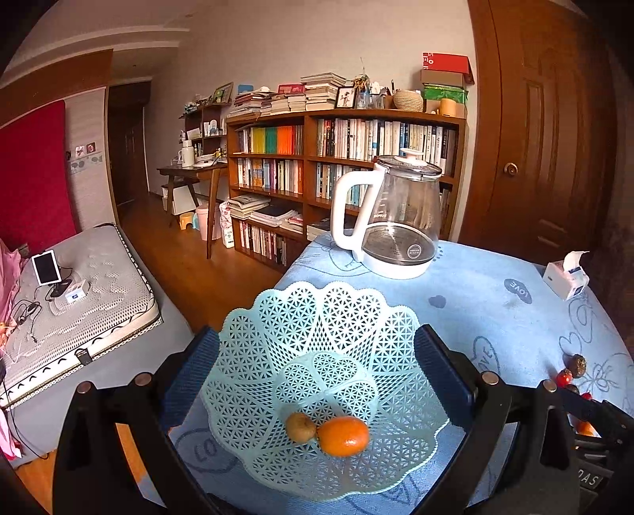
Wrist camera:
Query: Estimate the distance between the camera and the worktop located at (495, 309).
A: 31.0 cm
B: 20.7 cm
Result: A
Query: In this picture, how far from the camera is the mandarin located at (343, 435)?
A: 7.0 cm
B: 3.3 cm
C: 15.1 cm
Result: C
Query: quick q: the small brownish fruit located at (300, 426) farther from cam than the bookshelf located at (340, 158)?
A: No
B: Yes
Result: A
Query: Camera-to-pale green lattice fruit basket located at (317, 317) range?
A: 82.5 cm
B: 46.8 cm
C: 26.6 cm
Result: C
